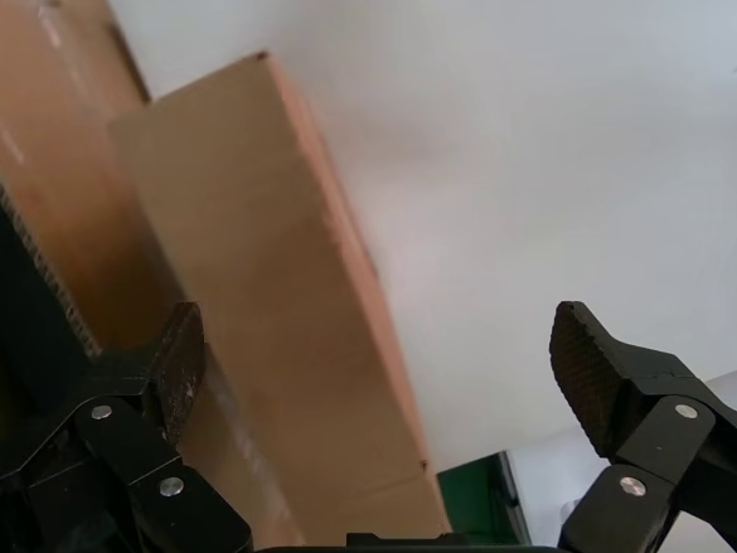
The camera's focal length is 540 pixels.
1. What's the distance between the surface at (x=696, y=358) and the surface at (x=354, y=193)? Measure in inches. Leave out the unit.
12.8
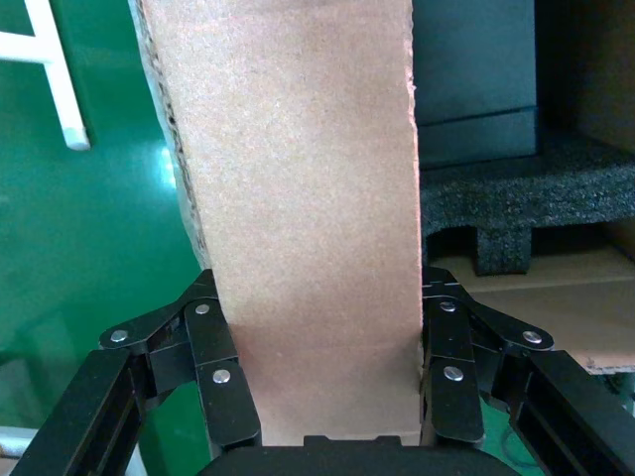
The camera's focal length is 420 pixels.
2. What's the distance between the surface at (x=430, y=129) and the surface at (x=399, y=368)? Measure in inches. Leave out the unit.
13.2
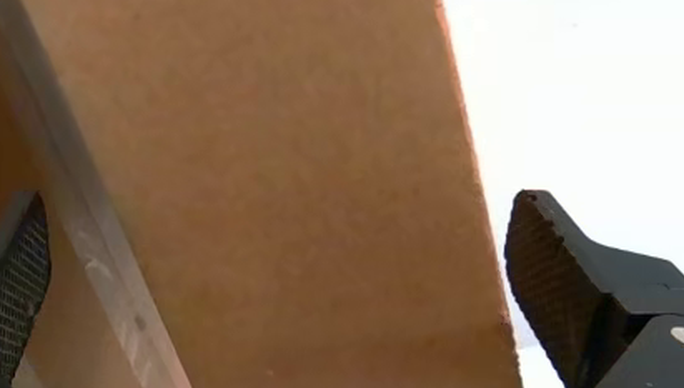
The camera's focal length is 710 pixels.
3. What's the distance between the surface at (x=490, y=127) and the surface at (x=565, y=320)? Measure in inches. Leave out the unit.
10.2
